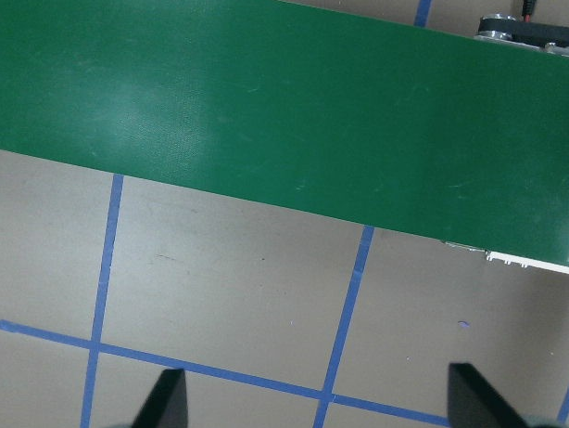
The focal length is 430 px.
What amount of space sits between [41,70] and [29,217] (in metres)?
0.162

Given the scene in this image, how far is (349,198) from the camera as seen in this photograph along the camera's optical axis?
332 mm

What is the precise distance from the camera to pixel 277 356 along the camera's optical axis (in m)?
0.434

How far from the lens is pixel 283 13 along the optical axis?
0.311 m

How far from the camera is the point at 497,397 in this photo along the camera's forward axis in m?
0.121

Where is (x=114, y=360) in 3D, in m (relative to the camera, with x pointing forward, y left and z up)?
(0.444, 0.177, -0.152)

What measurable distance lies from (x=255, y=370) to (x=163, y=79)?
292 millimetres

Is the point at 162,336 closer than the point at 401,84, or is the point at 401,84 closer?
the point at 401,84

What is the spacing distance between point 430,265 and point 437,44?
201mm

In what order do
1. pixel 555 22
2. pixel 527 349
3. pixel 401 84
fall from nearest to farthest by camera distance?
pixel 401 84, pixel 555 22, pixel 527 349

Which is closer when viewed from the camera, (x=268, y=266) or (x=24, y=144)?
(x=24, y=144)

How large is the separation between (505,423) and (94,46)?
34.2cm

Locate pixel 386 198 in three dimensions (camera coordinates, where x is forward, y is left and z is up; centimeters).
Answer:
(33.1, -7.9, 1.2)

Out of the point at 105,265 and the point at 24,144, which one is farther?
the point at 105,265

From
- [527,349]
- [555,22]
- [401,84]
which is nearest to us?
[401,84]

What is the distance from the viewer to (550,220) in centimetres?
32.8

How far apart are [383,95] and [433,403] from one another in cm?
31.4

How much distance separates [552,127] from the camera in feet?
1.040

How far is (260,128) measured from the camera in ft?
1.070

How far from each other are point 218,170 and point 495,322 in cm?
30.4

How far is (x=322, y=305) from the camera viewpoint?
0.422 meters

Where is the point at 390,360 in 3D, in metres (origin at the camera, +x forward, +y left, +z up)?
(0.429, -0.106, -0.147)

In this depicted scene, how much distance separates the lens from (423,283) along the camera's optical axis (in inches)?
16.26
